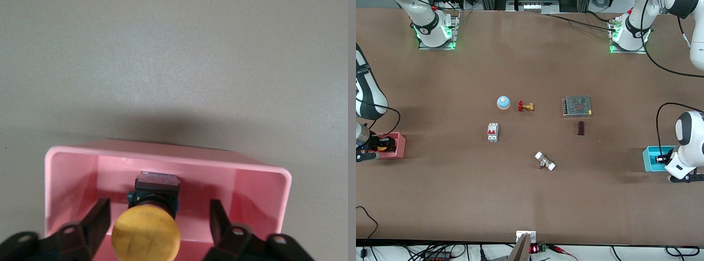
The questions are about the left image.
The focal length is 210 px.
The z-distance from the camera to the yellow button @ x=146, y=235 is 4.4 inches.
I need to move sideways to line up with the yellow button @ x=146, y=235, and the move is 0.2 inches left.
